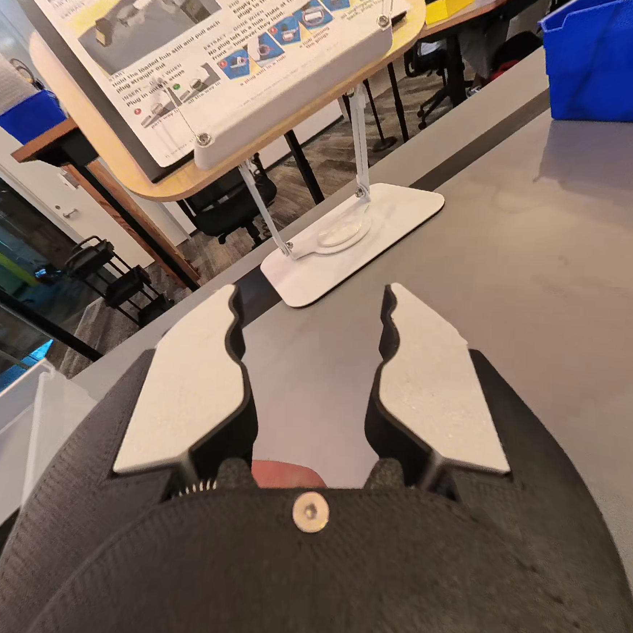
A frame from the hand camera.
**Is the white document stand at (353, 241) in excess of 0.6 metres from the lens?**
Nope

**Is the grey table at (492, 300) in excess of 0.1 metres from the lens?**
Yep

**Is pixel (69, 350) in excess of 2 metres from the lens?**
Yep

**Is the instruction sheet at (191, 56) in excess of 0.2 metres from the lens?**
Yep

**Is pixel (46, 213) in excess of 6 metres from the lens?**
Nope

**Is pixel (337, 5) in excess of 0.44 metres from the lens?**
Nope

